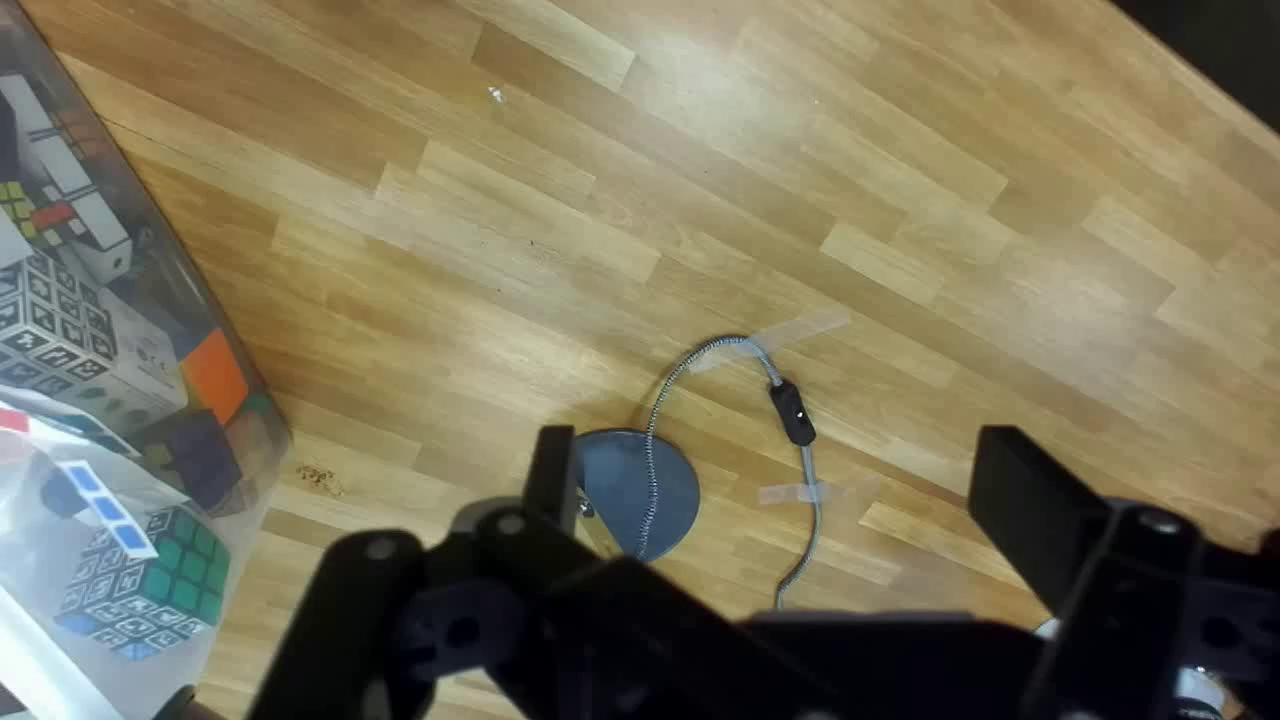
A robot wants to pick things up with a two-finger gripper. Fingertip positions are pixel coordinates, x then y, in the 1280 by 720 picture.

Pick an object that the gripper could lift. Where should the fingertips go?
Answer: [[766, 418], [813, 398]]

